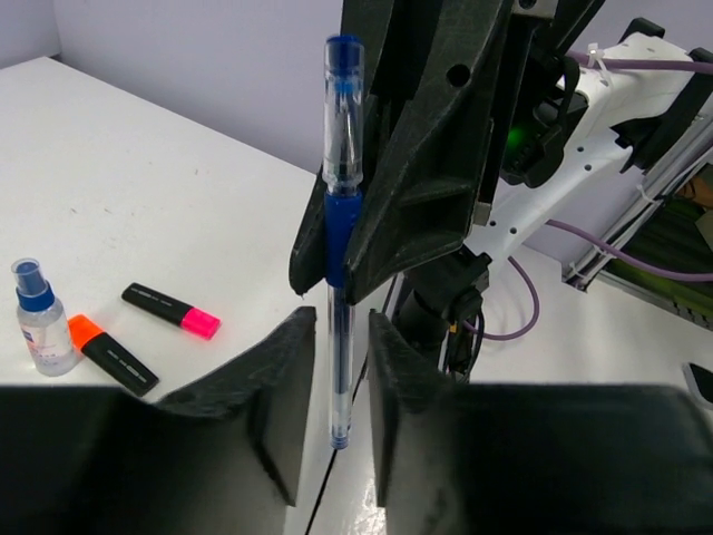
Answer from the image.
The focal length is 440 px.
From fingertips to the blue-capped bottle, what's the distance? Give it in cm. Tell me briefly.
30.4 cm, roughly.
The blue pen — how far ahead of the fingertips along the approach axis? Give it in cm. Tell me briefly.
1.2 cm in the pointing direction.
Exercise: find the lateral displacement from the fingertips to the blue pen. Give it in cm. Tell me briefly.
0.2 cm to the right, approximately.
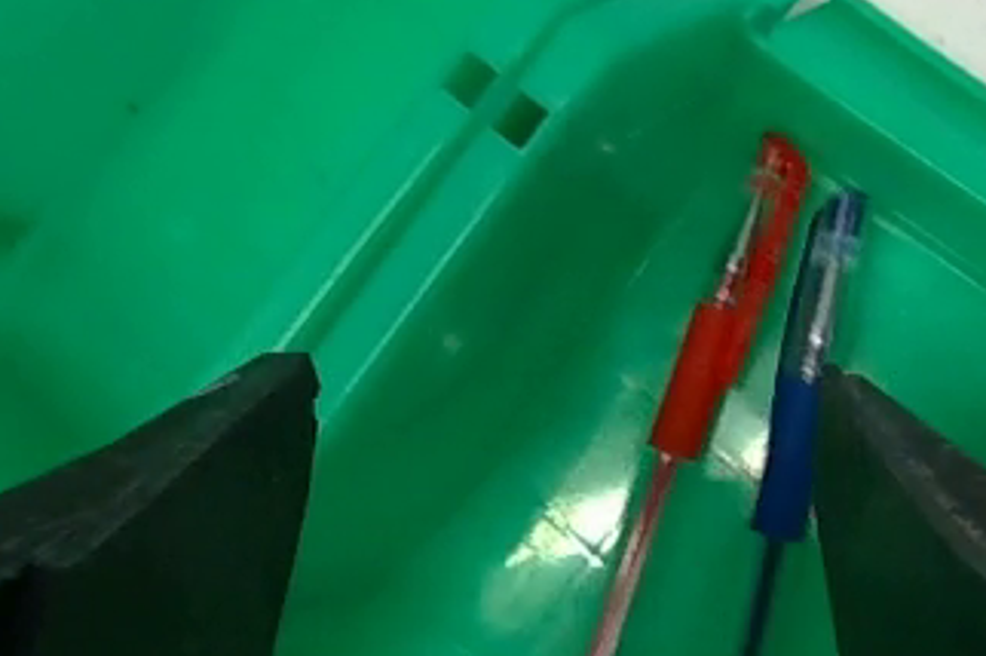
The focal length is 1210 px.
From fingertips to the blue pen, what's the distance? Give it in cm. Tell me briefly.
8.8 cm, roughly.
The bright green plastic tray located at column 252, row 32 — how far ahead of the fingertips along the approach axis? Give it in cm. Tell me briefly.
13.3 cm in the pointing direction.
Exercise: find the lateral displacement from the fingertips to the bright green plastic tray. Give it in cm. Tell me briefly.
7.6 cm to the left, approximately.
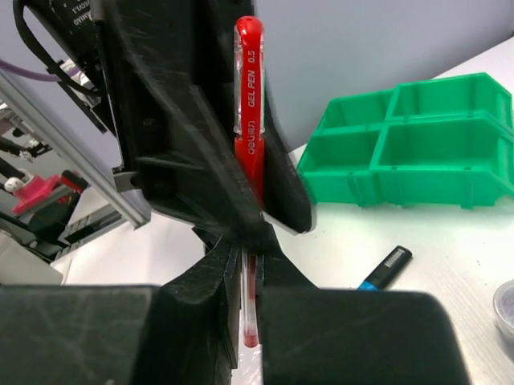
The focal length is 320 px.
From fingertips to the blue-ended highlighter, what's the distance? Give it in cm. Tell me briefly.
32.4 cm, roughly.
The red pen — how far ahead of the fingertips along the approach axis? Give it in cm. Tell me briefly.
1.0 cm in the pointing direction.
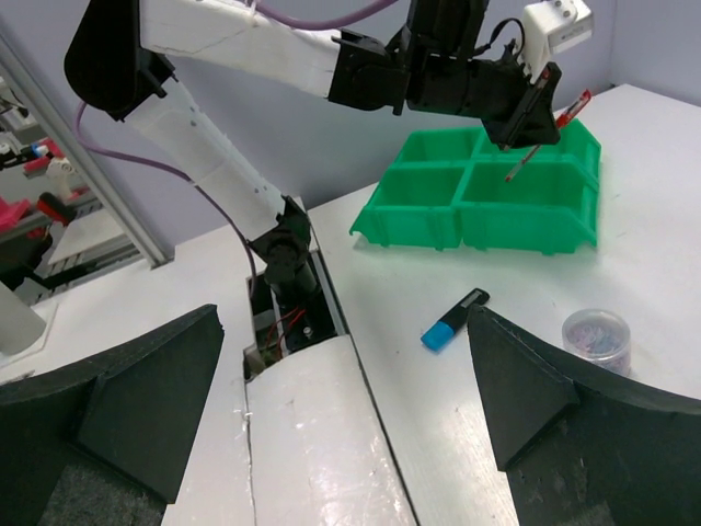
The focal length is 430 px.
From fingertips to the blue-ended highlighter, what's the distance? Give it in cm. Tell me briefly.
38.1 cm, roughly.
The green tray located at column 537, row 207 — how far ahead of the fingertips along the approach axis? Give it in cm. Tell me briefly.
30.9 cm in the pointing direction.
